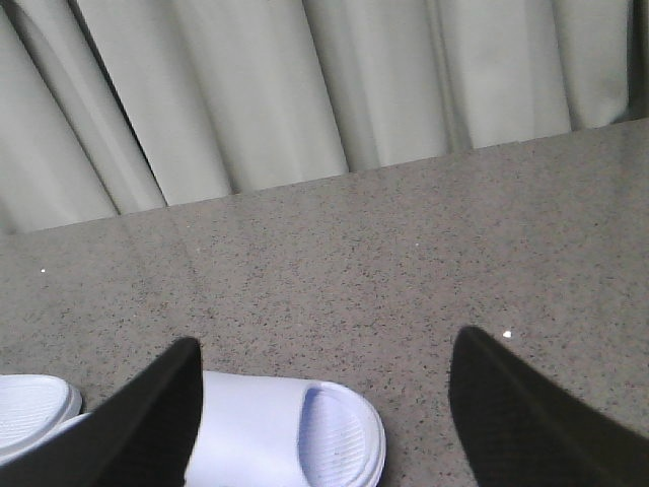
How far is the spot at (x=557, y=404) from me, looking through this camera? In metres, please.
0.080

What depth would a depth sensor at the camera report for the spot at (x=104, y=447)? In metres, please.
0.072

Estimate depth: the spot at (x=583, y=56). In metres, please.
0.614

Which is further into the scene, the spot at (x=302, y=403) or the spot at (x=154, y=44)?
spot at (x=154, y=44)

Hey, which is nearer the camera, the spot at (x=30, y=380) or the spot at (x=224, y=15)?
spot at (x=30, y=380)

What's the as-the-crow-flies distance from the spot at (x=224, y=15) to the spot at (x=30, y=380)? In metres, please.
0.449

